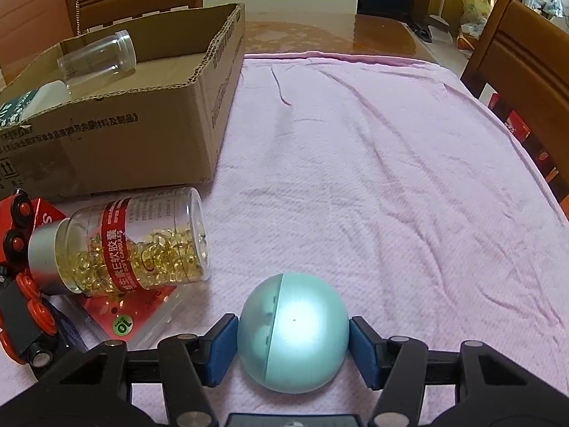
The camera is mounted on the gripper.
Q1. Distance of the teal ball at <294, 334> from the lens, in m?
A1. 0.119 metres, roughly.

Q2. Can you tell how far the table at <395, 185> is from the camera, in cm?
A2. It's 22.3 centimetres away.

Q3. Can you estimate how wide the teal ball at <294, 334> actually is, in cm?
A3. It measures about 4.3 centimetres.

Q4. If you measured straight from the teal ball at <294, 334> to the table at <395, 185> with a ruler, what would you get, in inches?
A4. My estimate is 5.7 inches.

